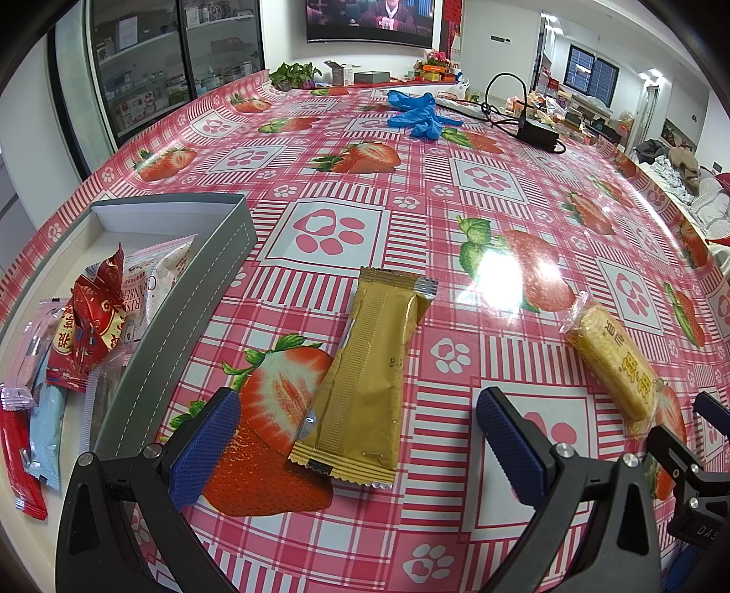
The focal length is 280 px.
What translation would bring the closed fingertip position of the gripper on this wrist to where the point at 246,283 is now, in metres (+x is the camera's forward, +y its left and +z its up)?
(0.018, 0.063, 0.050)

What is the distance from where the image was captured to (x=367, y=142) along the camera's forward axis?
265 mm

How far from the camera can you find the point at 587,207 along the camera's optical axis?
8.68 inches

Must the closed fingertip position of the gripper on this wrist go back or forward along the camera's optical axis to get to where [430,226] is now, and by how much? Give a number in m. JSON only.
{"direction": "forward", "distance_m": 0.047}

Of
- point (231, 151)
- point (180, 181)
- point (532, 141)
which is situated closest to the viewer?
point (180, 181)

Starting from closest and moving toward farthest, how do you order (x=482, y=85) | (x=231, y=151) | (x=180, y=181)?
(x=180, y=181)
(x=231, y=151)
(x=482, y=85)

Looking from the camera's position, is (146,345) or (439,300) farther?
(439,300)

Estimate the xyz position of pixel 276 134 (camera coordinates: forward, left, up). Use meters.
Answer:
(0.297, 0.105, 0.227)

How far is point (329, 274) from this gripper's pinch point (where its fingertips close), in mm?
61

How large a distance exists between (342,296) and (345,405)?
61 mm

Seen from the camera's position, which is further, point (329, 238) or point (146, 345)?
point (329, 238)

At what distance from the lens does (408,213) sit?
186mm

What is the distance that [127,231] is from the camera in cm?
17.7

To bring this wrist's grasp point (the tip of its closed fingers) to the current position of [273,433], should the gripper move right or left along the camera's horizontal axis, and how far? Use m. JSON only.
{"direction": "left", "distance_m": 0.034}

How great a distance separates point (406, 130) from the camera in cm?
29.8

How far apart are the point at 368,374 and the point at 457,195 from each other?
17.4 cm

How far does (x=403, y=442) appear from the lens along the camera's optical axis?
3.99 inches

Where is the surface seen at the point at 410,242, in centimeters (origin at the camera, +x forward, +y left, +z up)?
(16.8, -3.2, 4.3)

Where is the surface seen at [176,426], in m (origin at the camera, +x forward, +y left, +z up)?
(0.100, 0.082, -0.052)

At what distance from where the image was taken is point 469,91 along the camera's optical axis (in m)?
2.603

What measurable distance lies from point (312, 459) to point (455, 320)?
93 mm

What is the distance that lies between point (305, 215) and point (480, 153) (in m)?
0.232

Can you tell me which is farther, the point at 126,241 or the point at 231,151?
the point at 231,151

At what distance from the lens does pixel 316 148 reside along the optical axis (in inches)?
10.29

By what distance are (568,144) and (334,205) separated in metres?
0.556

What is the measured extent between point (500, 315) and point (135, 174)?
1.287ft

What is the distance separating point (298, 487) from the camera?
90 mm
